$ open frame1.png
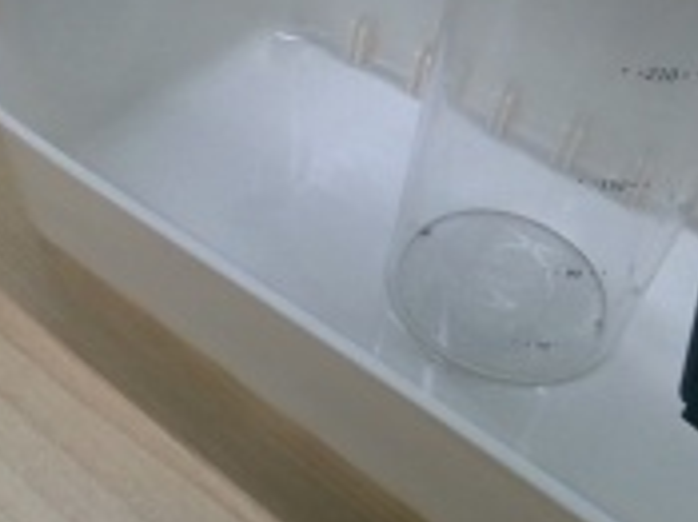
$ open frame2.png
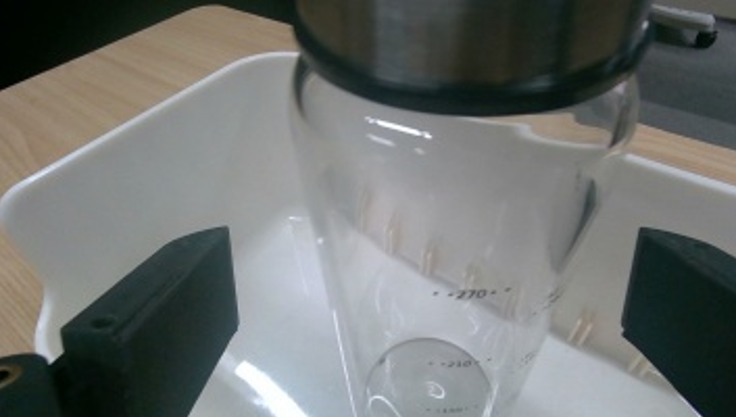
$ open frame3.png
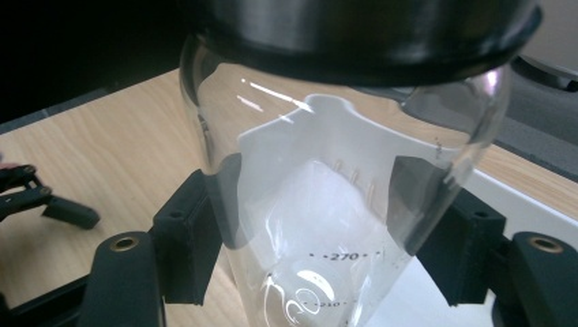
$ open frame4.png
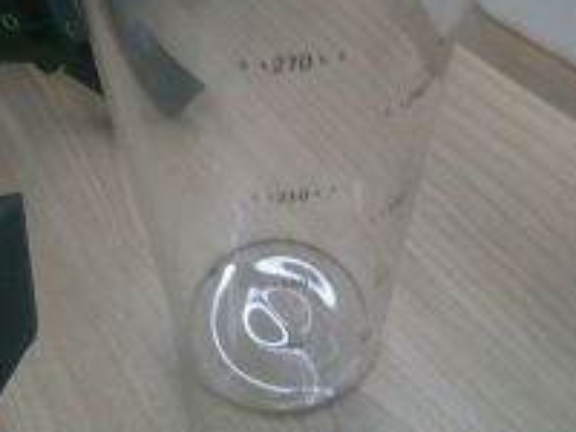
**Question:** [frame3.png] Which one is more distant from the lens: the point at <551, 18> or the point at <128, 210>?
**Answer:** It's the point at <551, 18>.

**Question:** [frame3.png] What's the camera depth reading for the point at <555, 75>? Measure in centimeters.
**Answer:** Roughly 137.3 cm.

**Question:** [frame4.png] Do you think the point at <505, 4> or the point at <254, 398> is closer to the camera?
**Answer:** Closer: the point at <254, 398>

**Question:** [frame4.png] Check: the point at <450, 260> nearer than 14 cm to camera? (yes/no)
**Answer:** no

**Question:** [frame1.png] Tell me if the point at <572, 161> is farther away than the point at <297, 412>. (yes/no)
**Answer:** no

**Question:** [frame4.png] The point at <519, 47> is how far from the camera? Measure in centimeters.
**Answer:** Maybe 26.0 cm.

